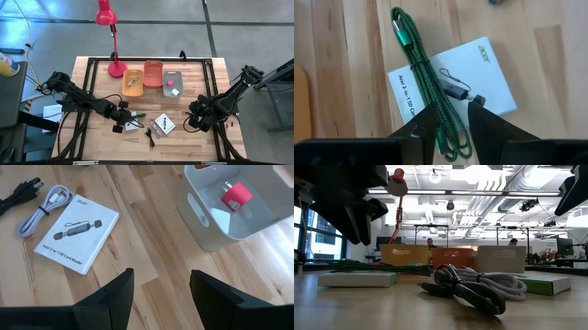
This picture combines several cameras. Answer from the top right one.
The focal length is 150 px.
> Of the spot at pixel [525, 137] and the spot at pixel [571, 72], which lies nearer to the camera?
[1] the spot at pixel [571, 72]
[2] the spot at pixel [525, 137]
[2] the spot at pixel [525, 137]
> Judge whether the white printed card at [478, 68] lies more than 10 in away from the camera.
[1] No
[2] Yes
[1] No
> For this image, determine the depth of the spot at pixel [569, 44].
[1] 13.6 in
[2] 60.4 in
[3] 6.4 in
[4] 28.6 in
[3] 6.4 in
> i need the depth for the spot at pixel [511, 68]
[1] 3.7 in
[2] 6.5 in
[2] 6.5 in
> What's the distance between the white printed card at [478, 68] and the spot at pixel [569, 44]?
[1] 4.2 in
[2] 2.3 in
[1] 4.2 in
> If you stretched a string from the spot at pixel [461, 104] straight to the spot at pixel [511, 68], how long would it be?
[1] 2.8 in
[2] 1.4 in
[1] 2.8 in
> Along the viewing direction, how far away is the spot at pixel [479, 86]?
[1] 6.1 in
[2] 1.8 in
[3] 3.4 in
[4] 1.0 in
[1] 6.1 in
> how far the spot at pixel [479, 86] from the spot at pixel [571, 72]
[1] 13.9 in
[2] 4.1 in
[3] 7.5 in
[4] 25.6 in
[2] 4.1 in
